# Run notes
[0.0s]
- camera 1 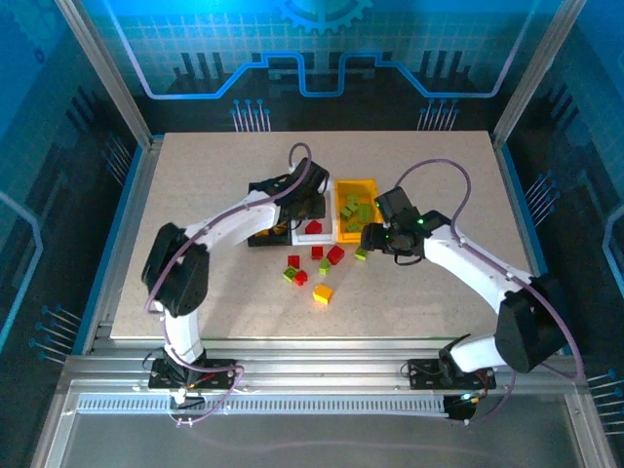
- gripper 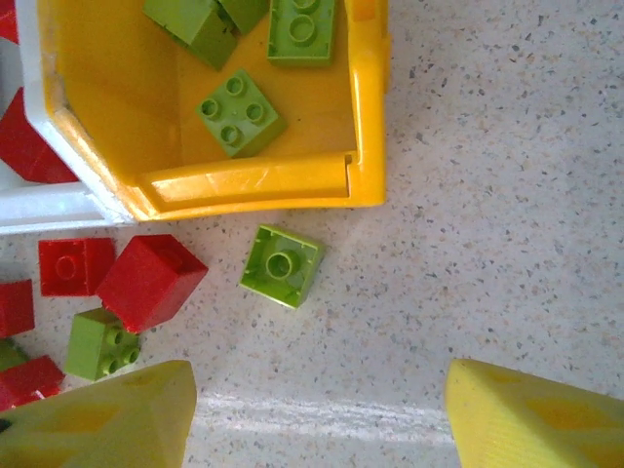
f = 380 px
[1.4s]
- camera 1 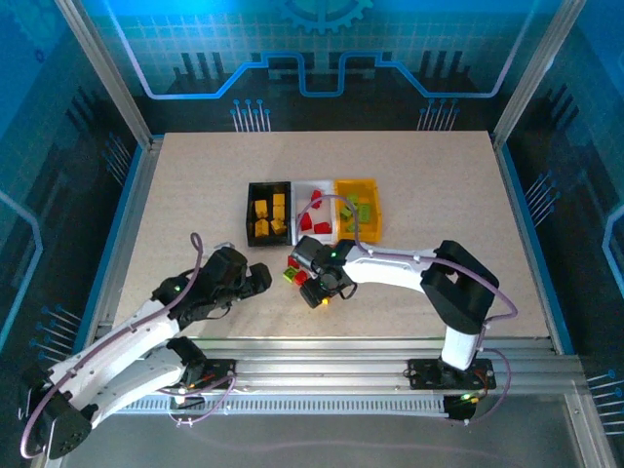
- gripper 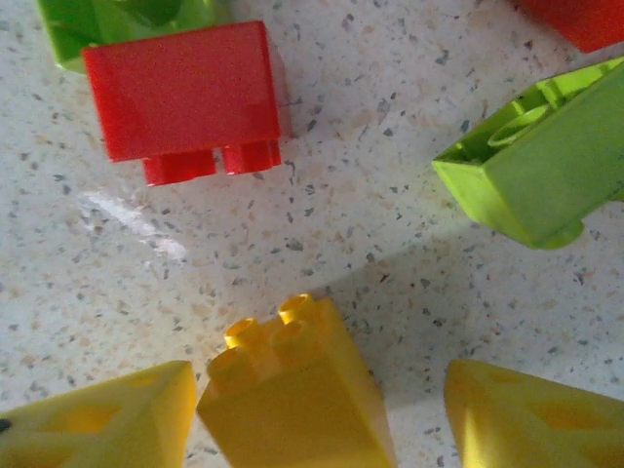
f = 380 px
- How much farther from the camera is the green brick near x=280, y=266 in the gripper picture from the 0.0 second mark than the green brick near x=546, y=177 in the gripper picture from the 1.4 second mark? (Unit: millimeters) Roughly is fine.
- 121 millimetres.
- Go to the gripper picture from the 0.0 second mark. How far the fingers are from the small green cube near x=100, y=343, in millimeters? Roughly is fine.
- About 150 millimetres.
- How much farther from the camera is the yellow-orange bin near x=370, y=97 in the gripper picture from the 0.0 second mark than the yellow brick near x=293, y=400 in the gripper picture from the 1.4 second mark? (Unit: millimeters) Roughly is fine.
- 45 millimetres.
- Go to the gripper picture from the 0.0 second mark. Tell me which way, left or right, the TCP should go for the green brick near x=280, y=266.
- Left.
